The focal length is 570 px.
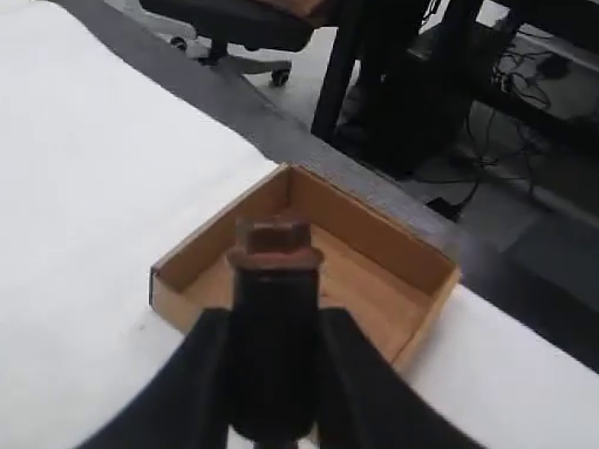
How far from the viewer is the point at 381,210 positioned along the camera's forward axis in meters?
0.496

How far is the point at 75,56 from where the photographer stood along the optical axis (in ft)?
1.885

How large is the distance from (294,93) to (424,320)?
68.22 inches

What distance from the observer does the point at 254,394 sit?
4.36 inches

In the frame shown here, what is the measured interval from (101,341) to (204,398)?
29.7cm

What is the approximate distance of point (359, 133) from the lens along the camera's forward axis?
1.763 meters

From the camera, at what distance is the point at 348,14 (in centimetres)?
136.9

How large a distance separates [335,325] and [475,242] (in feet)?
1.342

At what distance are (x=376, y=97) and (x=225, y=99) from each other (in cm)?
121.7

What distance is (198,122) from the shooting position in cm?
53.5

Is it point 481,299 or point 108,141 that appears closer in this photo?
point 481,299

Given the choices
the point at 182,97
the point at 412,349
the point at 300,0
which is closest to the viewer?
the point at 412,349

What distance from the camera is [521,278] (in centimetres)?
47.0

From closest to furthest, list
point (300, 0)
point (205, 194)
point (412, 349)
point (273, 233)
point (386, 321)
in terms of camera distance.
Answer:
1. point (273, 233)
2. point (412, 349)
3. point (386, 321)
4. point (205, 194)
5. point (300, 0)

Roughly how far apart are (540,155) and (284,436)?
209.4cm

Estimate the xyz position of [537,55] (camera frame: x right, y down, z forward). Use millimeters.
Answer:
(1057, -753, 2573)

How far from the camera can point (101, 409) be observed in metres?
0.326

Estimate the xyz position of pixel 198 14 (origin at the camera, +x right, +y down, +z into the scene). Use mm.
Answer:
(-256, -534, 1420)

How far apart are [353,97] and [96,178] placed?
1.417 metres

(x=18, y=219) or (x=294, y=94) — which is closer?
(x=18, y=219)

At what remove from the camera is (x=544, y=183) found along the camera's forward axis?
6.232 ft

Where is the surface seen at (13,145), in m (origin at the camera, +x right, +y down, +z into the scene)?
(-0.237, -0.065, 0.463)

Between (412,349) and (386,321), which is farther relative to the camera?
(386,321)
